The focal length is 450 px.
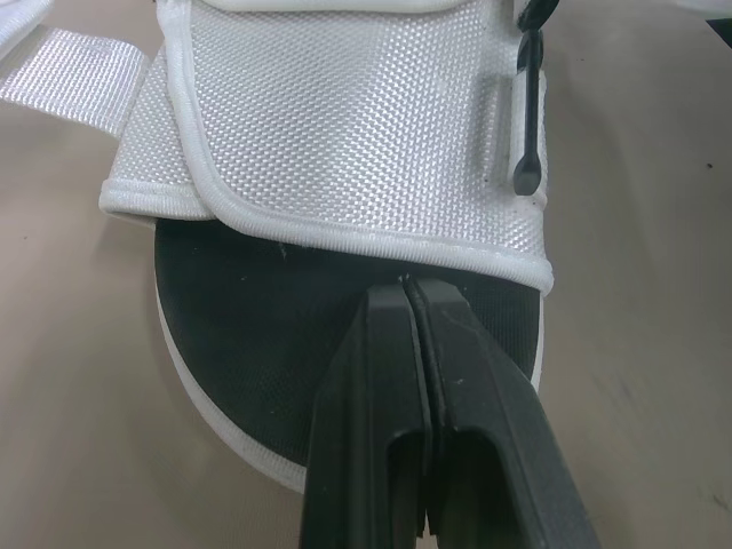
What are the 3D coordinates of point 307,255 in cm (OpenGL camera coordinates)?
(-1.4, 0.5, -10.6)

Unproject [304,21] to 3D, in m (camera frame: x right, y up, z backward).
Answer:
(-0.017, 0.071, -0.123)

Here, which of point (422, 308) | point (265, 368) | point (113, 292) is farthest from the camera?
point (113, 292)

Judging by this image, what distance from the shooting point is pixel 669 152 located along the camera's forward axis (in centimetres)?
15.2

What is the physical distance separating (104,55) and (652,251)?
0.517 ft

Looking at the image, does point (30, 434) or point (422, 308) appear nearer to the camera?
point (422, 308)

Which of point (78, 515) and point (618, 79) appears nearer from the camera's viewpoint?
point (78, 515)

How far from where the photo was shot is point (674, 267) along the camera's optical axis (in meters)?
0.123

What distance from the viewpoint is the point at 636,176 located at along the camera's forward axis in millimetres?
145

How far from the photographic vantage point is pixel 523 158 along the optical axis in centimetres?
9.9

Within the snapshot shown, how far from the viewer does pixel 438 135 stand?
11.1cm

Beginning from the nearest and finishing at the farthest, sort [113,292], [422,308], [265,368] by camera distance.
[422,308], [265,368], [113,292]

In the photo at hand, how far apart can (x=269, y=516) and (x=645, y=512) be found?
74 millimetres

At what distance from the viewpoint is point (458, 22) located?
4.73 inches

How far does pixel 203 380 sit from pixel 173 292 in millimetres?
23

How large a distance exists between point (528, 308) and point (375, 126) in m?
0.057

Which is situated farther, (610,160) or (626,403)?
(610,160)

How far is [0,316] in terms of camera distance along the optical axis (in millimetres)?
122

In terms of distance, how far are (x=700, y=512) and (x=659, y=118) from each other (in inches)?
5.38

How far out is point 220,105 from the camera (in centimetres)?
11.5

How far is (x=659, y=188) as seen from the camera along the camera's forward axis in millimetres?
141

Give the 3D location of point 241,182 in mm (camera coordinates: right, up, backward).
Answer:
(-29, 22, -104)
